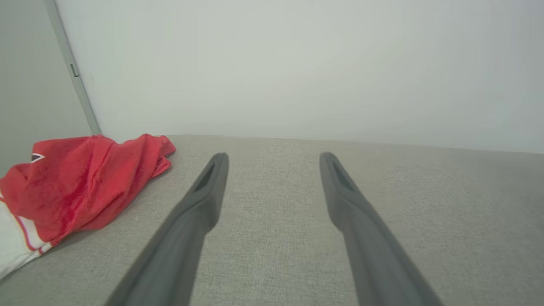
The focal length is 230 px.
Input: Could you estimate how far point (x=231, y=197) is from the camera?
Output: 31.7 cm.
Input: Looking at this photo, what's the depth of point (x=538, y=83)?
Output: 52.9 cm.
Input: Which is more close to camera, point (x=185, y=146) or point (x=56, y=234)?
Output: Point (x=56, y=234).
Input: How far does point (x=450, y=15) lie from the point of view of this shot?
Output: 49.1 cm.
